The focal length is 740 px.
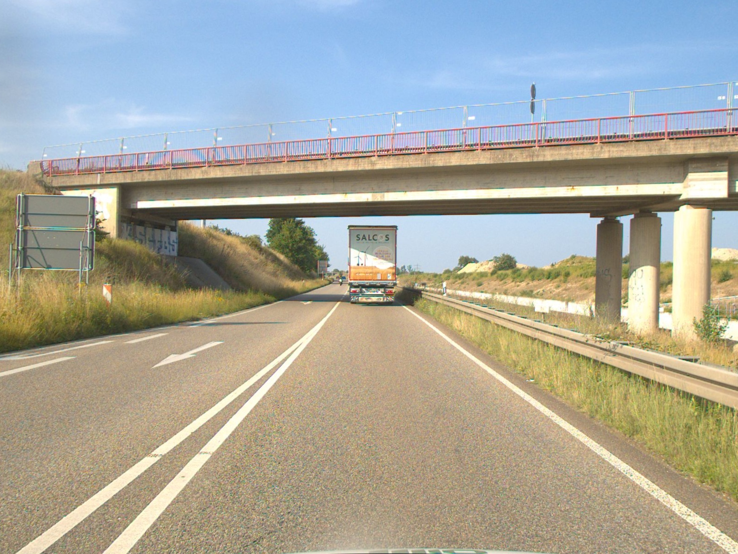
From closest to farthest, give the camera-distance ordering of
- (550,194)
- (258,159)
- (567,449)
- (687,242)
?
(567,449) → (687,242) → (550,194) → (258,159)

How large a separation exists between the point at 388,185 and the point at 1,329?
854 inches

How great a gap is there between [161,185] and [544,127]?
22.1 metres

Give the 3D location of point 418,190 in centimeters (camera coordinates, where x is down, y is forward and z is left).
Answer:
(-380, 3420, -227)

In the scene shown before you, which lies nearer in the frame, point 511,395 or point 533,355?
point 511,395

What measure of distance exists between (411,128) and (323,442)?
27769 mm

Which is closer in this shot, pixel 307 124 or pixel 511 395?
pixel 511 395

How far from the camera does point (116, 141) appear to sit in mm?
42609

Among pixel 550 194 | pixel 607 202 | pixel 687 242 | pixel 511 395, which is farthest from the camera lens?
pixel 607 202

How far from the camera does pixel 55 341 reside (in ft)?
56.9

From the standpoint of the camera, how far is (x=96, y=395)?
9.61 m

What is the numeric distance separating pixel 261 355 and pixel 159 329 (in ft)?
27.5

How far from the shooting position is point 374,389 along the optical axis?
10290mm

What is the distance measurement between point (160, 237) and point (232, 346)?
36.5 metres

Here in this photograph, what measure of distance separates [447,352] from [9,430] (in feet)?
32.3

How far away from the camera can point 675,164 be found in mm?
28787

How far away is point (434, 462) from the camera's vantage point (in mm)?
6287

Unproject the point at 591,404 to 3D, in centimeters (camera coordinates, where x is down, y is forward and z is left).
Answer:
(143, 870, -261)

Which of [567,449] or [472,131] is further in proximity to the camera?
[472,131]

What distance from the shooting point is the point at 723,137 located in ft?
87.5

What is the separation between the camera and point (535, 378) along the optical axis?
11581 millimetres

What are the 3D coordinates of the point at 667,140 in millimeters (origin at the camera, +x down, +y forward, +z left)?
(-4899, 27762, -11239)

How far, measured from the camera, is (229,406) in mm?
8859
